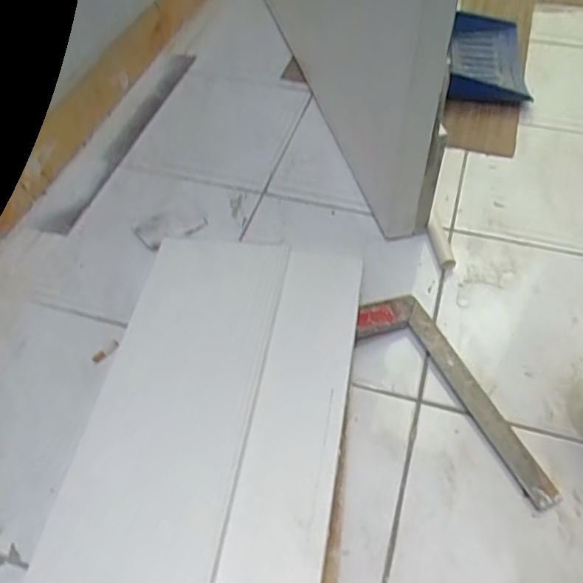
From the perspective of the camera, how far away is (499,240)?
841 millimetres

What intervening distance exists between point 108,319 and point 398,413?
390 mm

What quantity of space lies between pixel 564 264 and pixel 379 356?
314mm

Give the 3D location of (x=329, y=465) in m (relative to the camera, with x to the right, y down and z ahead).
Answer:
(0.039, 0.178, 0.598)

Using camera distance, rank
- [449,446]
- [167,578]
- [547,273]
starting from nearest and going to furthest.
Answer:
[167,578] → [449,446] → [547,273]

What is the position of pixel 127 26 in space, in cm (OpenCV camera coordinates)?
(-30.0, -48.5, 106.8)

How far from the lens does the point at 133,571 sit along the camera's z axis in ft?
1.936

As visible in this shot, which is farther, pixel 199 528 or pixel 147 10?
pixel 147 10

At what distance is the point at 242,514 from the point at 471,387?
0.311 meters

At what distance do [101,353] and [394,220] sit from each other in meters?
0.445

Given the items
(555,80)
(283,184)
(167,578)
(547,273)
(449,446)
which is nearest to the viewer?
(167,578)

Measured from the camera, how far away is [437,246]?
82.7 cm

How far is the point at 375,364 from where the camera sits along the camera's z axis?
0.710 m

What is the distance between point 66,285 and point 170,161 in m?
0.280

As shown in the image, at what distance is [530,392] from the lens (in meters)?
0.695

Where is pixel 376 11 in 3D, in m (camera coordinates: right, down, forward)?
(0.114, -0.374, 0.780)

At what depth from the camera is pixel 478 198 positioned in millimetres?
882

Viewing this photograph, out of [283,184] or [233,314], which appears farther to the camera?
[283,184]

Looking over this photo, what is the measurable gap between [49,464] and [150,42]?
2.666ft

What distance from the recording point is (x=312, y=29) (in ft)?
3.468

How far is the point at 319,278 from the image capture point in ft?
2.356

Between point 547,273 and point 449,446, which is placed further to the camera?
point 547,273

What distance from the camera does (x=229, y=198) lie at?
909mm
